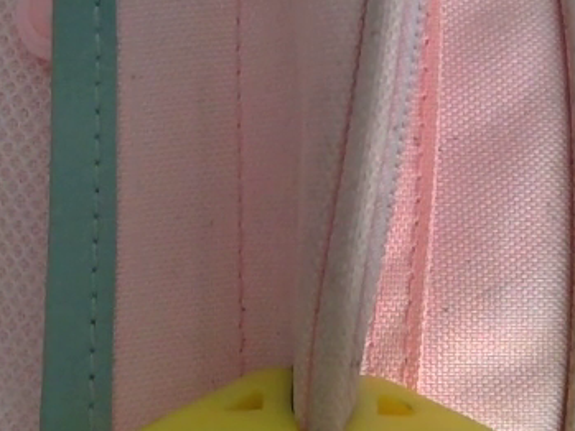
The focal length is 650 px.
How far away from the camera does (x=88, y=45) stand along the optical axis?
10.2cm

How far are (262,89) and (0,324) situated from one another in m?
0.061

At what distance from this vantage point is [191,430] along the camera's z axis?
0.076 meters

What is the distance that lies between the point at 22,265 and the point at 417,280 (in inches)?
2.58

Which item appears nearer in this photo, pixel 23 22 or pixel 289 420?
pixel 289 420

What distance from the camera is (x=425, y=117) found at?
9.4 centimetres

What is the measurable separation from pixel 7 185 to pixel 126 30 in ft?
0.111

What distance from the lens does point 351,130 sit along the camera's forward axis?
7.7 cm

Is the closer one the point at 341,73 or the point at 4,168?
the point at 341,73

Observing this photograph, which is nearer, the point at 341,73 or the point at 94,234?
the point at 341,73

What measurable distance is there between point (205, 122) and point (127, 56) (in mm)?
16

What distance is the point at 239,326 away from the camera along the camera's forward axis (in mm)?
100

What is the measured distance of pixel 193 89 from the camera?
100 millimetres

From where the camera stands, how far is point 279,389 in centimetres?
8.7

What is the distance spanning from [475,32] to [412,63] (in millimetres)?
24

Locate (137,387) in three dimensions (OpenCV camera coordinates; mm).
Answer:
(-23, 27, 105)

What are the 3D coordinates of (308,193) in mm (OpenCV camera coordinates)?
(3, -3, 80)

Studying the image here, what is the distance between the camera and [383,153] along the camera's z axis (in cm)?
7.7

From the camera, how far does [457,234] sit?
0.322 feet

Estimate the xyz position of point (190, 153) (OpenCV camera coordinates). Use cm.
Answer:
(-1.5, -1.0, 10.1)

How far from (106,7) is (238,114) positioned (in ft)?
0.091
